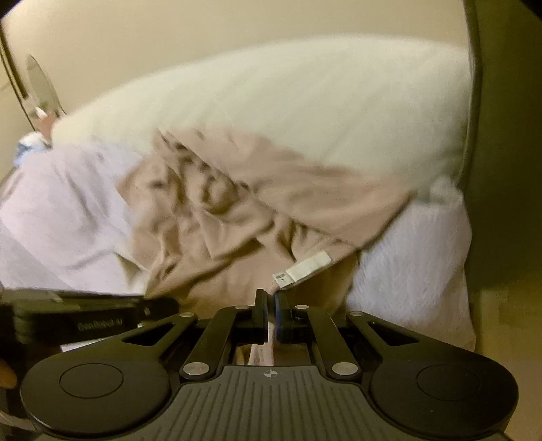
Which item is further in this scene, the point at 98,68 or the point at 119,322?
the point at 98,68

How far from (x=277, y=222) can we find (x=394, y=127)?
155 mm

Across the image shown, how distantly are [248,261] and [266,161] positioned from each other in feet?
0.339

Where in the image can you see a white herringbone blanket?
(412, 272)

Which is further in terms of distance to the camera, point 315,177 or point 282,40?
point 282,40

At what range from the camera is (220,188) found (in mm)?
258

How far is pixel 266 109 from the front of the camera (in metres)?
0.272

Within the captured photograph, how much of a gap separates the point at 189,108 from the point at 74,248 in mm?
365

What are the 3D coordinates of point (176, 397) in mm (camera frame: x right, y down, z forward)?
(-20, 36, 48)

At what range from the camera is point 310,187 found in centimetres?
22.6

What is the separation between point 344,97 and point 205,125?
0.189 metres

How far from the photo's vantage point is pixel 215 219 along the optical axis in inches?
10.81

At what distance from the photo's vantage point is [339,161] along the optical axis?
24.4 cm

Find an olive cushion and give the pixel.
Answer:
[508, 169]

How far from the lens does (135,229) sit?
333mm

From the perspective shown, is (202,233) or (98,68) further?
(98,68)

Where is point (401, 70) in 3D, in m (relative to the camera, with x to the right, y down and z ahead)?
(0.146, -0.179, 0.194)

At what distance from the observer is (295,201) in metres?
0.226

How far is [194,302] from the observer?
0.269m
